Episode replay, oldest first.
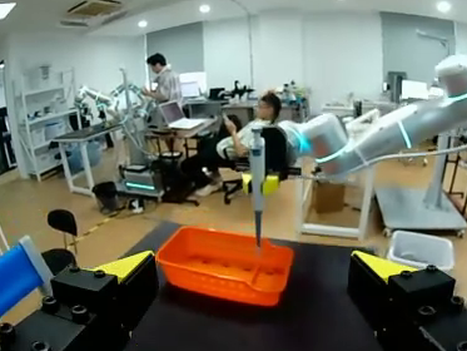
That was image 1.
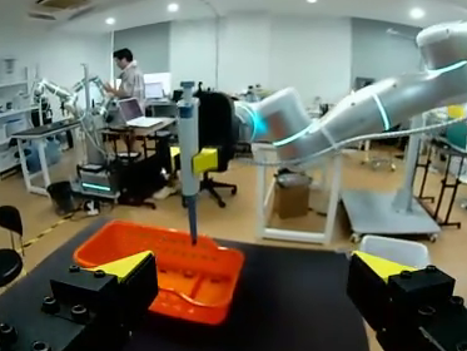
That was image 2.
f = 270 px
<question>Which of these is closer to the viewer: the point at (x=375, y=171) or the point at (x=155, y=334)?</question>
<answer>point at (x=155, y=334)</answer>
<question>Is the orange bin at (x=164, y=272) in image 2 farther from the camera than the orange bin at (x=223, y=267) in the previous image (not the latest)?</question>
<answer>No</answer>
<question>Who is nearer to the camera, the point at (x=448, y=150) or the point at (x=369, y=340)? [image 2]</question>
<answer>point at (x=369, y=340)</answer>
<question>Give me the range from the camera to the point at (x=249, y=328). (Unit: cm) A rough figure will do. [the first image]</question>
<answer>47</answer>
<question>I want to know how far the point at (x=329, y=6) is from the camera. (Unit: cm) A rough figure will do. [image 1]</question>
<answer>397</answer>
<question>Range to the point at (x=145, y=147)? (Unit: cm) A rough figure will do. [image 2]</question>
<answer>284</answer>
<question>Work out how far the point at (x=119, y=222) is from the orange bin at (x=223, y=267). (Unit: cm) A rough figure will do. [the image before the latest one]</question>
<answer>204</answer>
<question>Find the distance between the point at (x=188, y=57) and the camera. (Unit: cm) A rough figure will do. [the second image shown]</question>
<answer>504</answer>
